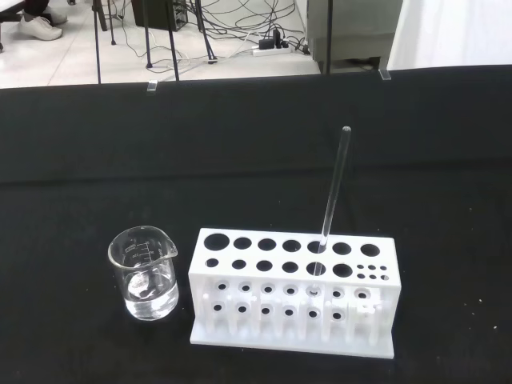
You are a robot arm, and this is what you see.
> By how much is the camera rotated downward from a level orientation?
41 degrees
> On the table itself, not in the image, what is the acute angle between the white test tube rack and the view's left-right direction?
6 degrees
